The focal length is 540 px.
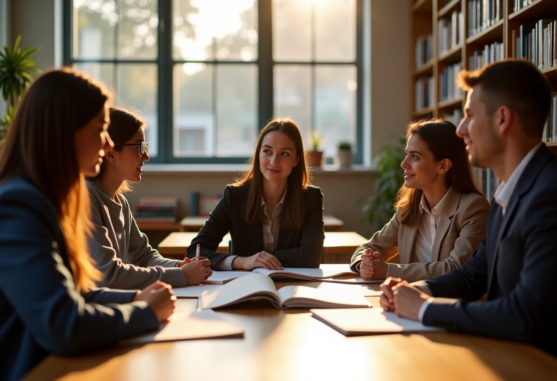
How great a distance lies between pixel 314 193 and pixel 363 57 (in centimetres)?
332

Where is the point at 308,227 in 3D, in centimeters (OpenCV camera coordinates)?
(13, 16, 238)

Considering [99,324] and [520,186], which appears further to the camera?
[520,186]

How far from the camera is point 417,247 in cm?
220

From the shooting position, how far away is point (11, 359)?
106 centimetres

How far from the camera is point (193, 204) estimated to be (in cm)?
498

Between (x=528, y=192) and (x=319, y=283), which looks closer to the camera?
(x=528, y=192)

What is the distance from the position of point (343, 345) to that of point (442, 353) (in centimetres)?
20

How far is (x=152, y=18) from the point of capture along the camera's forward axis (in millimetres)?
5262

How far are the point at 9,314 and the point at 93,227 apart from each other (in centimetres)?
39

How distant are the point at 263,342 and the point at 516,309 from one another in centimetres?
54

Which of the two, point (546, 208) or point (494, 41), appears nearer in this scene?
point (546, 208)

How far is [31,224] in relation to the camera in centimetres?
100

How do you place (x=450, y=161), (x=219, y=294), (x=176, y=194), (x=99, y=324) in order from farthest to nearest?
(x=176, y=194), (x=450, y=161), (x=219, y=294), (x=99, y=324)

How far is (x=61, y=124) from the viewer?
1094 millimetres

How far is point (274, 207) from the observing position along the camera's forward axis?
2.46 m

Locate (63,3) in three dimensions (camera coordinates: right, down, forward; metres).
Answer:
(-2.06, -1.79, 5.21)

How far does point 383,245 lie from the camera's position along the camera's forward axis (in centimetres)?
232

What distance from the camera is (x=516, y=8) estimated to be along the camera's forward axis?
125 inches

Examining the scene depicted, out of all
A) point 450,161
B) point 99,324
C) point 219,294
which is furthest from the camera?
point 450,161

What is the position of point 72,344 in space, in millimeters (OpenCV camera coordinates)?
(-383, 286, 1006)

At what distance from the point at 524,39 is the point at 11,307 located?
3034mm

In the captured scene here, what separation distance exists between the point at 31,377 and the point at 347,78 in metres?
4.92
